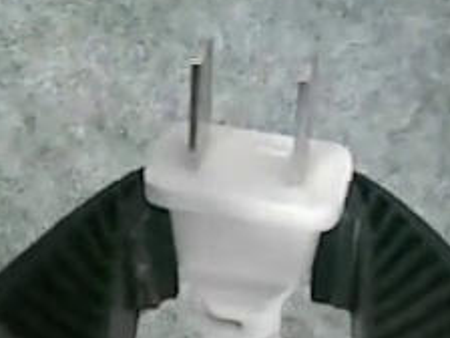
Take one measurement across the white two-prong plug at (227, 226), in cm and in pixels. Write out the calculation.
Physical span ≈ 2.5 cm
Edges: (145, 191), (312, 263)
Span in the image = √((312 − 145)² + (263 − 191)²) = 182 px
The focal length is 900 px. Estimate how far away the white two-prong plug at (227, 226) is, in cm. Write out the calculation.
Depth = focal length × physical span ÷ span in the image = 900 × 2.5 ÷ 182 = 12.4 cm
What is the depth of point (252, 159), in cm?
13.0
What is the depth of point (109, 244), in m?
0.113
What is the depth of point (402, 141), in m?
0.246
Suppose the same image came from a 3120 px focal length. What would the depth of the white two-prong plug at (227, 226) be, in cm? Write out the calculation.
Depth = focal length × physical span ÷ span in the image = 3120 × 2.5 ÷ 182 = 42.9 cm
